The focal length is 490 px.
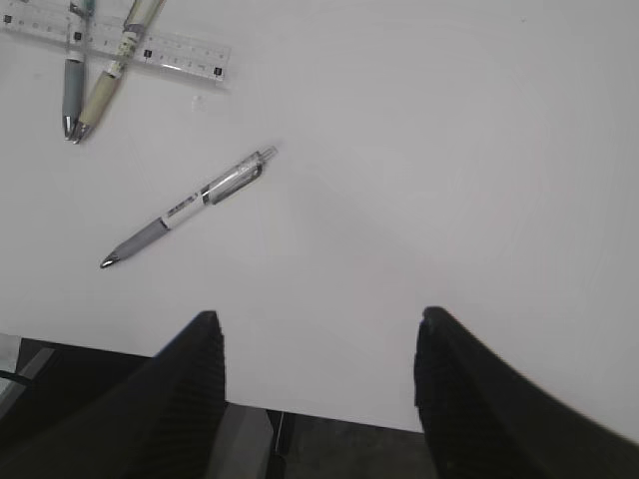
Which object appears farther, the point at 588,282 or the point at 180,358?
the point at 588,282

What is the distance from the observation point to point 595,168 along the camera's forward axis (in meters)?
0.356

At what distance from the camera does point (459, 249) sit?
35.7 cm

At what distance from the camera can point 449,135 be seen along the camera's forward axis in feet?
1.168

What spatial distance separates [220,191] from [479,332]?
8.40 inches

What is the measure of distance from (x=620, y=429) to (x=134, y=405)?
0.393 meters

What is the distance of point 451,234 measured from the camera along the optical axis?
357mm

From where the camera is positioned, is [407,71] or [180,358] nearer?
[180,358]

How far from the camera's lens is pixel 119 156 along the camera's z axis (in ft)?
1.166

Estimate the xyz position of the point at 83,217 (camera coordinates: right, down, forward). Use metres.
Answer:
(-0.172, -0.002, 0.356)

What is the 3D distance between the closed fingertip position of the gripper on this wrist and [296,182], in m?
0.242

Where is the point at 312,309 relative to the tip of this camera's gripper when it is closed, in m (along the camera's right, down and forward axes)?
(-0.006, 0.040, 0.236)

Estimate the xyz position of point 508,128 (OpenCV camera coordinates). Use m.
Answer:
(0.135, -0.067, 0.356)

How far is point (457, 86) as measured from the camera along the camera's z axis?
35.5cm

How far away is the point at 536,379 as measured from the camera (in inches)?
14.08

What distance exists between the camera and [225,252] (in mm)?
357

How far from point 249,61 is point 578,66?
23.7 centimetres

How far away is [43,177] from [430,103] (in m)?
0.284

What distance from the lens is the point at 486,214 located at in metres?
0.357

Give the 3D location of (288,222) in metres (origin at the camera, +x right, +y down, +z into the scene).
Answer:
(-0.024, 0.001, 0.357)

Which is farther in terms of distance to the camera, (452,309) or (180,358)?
(452,309)

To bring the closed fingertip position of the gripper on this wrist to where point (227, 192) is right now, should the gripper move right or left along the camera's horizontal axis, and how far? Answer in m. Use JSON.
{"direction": "left", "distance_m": 0.066}

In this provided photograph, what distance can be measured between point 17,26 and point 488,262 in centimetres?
37.2

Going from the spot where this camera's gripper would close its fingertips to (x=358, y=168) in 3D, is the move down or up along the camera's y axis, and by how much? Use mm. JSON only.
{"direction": "up", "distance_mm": 63}

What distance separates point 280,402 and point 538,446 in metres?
0.316
